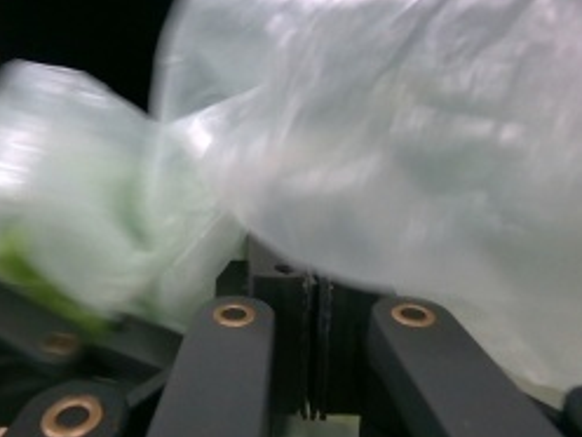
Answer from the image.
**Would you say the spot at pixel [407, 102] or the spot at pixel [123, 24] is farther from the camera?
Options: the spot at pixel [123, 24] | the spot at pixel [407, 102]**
the spot at pixel [123, 24]

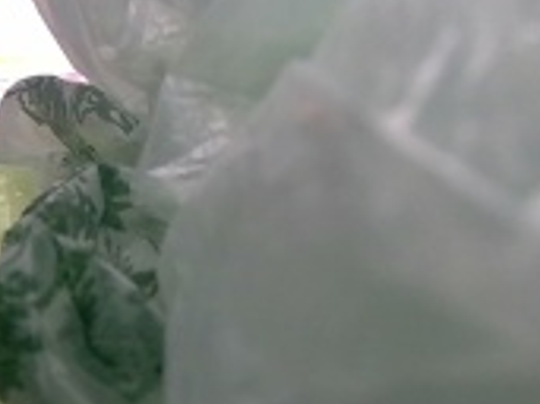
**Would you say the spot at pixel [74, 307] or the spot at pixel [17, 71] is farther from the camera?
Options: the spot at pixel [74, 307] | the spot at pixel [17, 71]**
the spot at pixel [17, 71]

